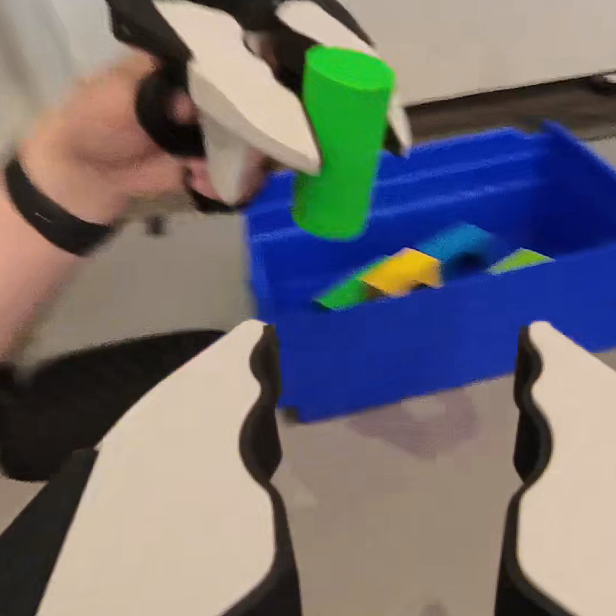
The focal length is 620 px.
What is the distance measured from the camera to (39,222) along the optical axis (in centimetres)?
36.9

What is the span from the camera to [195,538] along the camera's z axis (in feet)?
0.26

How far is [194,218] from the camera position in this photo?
2.447ft

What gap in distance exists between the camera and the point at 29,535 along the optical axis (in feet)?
0.27

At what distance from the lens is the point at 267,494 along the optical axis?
0.276 ft

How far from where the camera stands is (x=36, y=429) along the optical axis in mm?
472

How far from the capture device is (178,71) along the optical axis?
24.2 cm

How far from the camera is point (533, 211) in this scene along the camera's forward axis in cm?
57.7

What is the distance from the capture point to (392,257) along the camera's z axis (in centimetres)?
54.4
